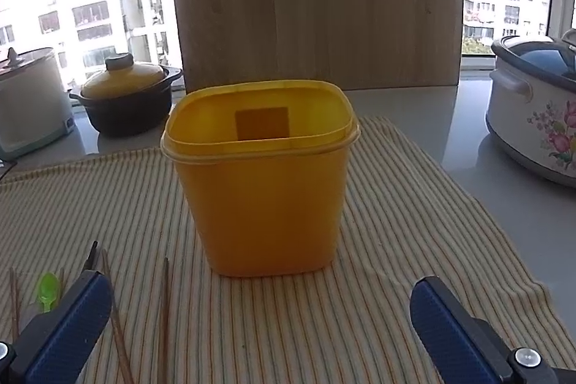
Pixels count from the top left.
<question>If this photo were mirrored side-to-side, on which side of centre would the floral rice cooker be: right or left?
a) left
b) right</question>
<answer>a</answer>
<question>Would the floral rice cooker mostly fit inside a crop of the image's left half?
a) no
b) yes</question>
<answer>a</answer>
